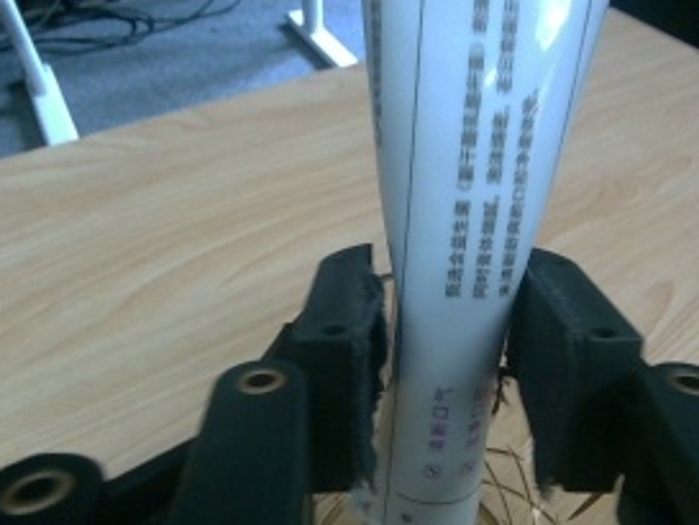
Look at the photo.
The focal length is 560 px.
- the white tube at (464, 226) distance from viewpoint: 85 mm.
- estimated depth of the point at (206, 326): 235 mm.
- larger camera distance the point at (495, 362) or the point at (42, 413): The point at (42, 413).
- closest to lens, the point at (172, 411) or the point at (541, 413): The point at (541, 413).
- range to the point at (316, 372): 76 mm.
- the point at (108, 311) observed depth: 241 mm.
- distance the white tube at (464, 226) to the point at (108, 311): 198 mm.
